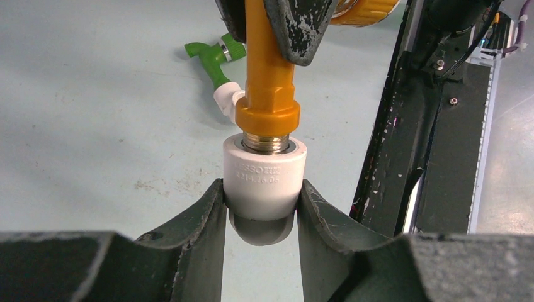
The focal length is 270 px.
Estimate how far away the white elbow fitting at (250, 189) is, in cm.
12.1
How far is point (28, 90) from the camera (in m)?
0.405
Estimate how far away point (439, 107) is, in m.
0.359
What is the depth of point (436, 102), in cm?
36.3
